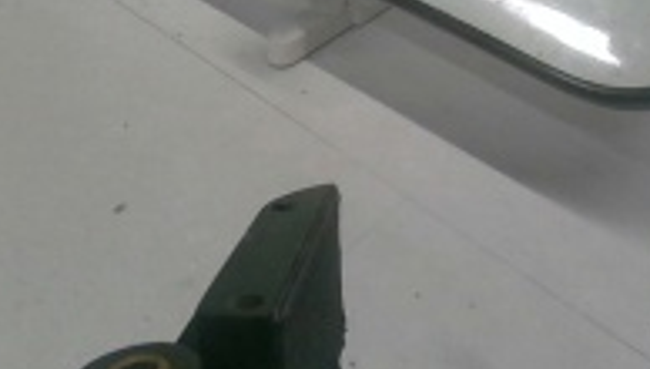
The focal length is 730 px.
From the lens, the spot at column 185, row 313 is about 16.2 centimeters away.
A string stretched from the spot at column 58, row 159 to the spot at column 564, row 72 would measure 12.9 centimeters.
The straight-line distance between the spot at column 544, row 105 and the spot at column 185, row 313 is 10.4 centimeters.
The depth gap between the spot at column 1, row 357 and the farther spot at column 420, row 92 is 3.6 centimeters.
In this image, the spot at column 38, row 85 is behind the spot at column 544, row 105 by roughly 3.1 centimeters.
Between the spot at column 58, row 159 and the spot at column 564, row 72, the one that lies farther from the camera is the spot at column 58, row 159.
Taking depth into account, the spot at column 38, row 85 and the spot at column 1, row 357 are 8.7 centimeters apart.
